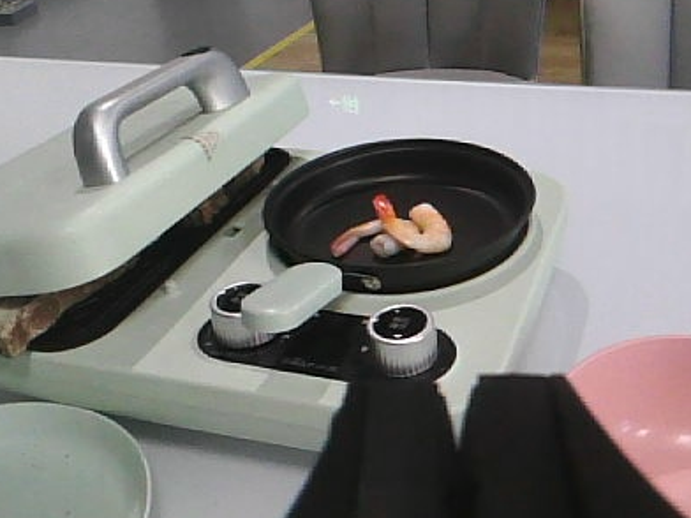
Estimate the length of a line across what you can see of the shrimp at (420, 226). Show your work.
True size: about 4.3 cm
Endpoints: (379, 218), (450, 233)
Size in the image = sqrt((450 - 379)^2 + (233 - 218)^2) = 73 px
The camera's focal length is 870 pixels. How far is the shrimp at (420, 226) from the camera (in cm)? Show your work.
Distance from the camera = focal length * true size / size in the image = 870 * 4.3 / 73 = 51.2 cm
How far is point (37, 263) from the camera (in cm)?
41.0
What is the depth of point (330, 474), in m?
0.090
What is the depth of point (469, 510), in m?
0.088
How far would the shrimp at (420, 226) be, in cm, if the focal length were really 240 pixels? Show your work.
Distance from the camera = focal length * true size / size in the image = 240 * 4.3 / 73 = 14.1 cm
